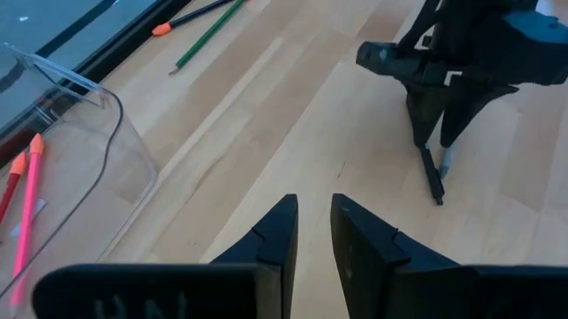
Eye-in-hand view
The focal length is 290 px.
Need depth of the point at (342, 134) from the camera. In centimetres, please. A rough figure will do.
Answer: The camera is 34 centimetres from the point at (342, 134).
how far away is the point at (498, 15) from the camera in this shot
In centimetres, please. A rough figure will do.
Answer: Close to 21 centimetres.
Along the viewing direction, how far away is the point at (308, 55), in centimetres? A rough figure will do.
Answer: Close to 39 centimetres.
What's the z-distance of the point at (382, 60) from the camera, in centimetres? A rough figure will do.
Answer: Approximately 23 centimetres.
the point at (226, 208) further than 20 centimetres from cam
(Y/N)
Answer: Y
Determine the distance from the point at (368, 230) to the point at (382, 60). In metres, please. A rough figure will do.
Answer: Estimated: 0.19 metres.
